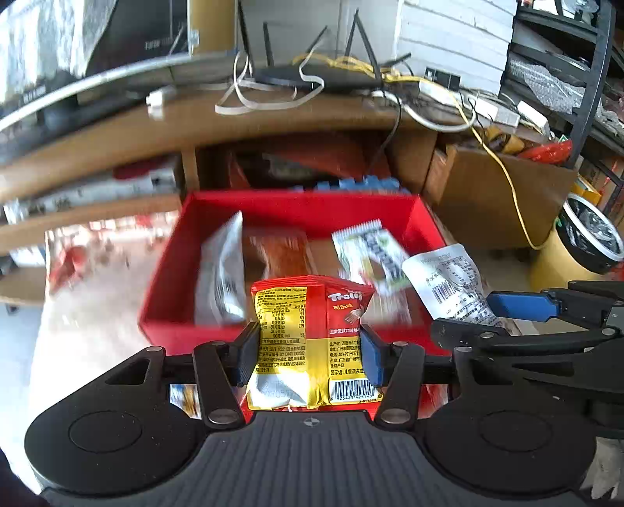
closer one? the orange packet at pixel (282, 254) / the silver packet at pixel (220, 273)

In this photo, of the orange packet at pixel (282, 254) and the silver packet at pixel (220, 273), the one closer to the camera is the silver packet.

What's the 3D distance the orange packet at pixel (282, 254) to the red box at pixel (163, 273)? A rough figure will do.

The straight-line distance between the orange packet at pixel (282, 254) and the red box at pixel (163, 273) is 127 millimeters.

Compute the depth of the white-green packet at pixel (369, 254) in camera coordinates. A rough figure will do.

The distance from the camera to the white-green packet at pixel (369, 254) is 277 millimeters.

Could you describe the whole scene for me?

A black gripper is holding a red and yellow packet in front of a red box that has several other packets in it. Behind the box is a wooden desk with white, black and yellow cables on top. To the right there are a cardboard box, a yellow bin with a black liner and a dark shelving unit.

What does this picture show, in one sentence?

A black two-fingered gripper holds a red and yellow packet by a red box of assorted packets, with a cluttered wooden desk behind.

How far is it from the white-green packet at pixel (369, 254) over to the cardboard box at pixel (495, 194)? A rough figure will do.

The 3D distance between the white-green packet at pixel (369, 254) and the cardboard box at pixel (495, 194) comes to 374 millimeters.

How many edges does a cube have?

Twelve edges

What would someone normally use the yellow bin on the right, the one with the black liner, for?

Throwing away rubbish

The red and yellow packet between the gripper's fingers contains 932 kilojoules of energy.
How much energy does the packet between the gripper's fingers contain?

932 kilojoules

